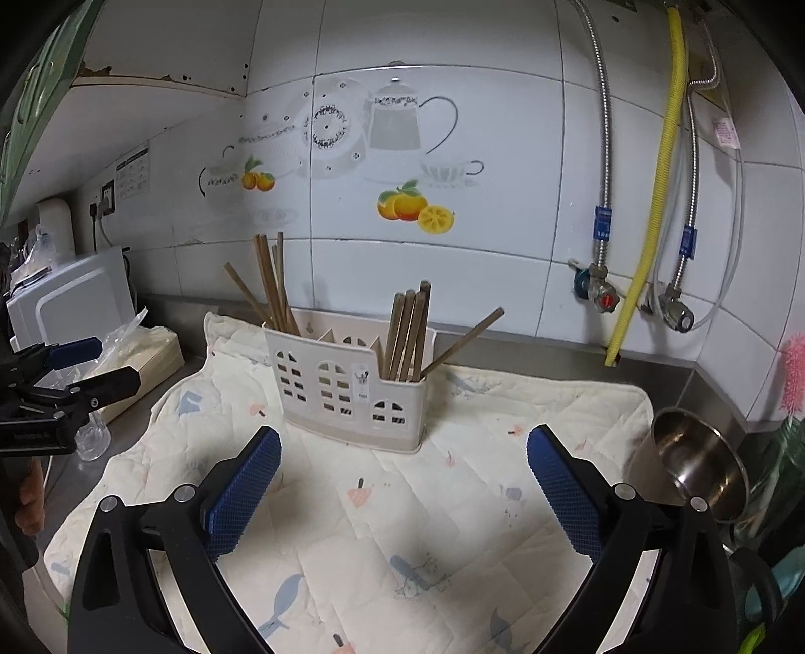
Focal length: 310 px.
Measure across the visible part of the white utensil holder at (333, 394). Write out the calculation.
Real size ≈ 15.4 cm
Opposite edges: (335, 439), (353, 316)
Size in pixels = √((353 - 335)² + (439 - 316)²) = 124 px
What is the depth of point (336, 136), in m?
0.34
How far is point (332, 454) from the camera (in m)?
0.35
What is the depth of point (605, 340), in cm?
38.3
